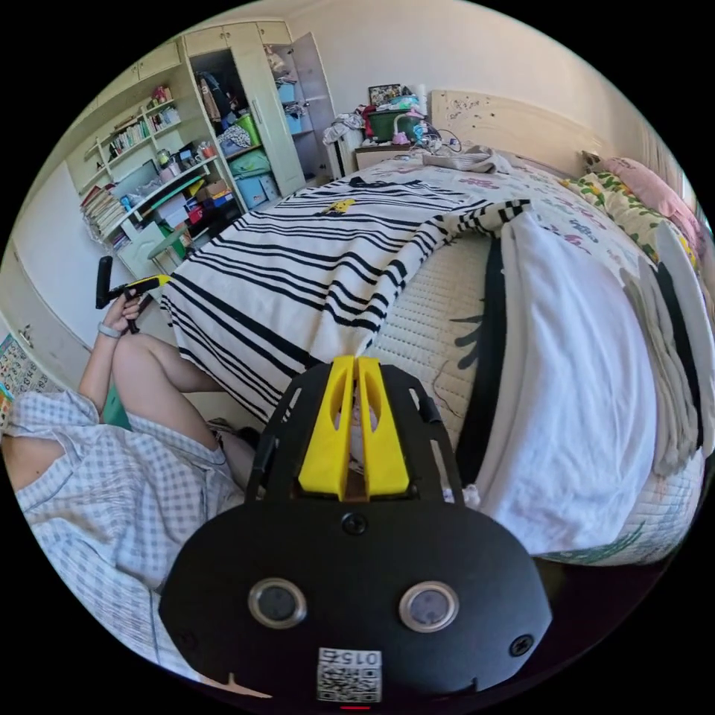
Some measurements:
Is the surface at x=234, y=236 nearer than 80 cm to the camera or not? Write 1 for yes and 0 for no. 1
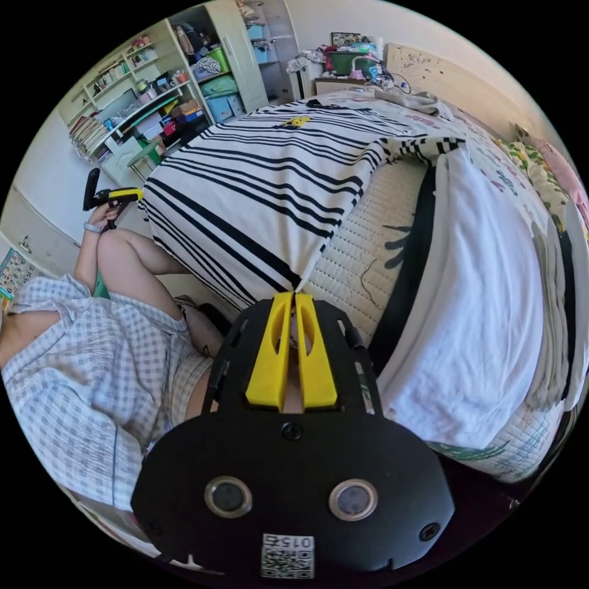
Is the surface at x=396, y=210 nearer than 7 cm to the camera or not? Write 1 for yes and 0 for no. 0
